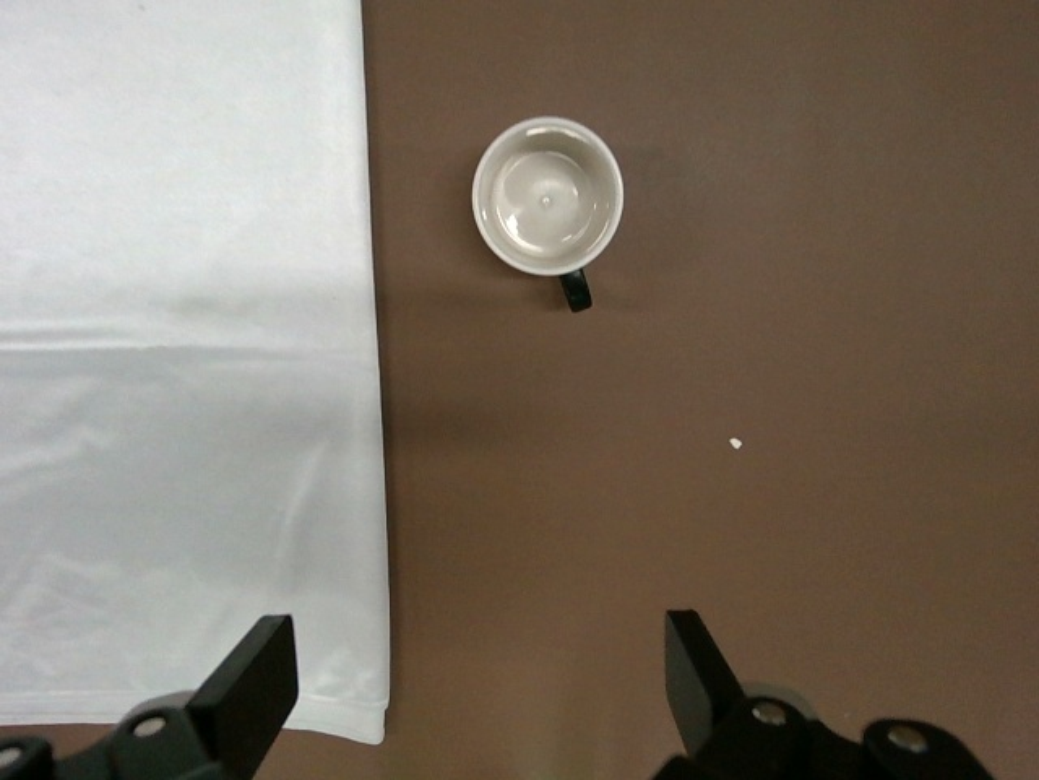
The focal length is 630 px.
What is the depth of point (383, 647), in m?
0.58
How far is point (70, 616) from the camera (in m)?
0.58
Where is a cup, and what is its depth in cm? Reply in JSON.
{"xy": [546, 182], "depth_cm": 46.6}
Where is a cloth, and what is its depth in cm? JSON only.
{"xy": [192, 423], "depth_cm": 52.6}
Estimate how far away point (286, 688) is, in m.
0.14
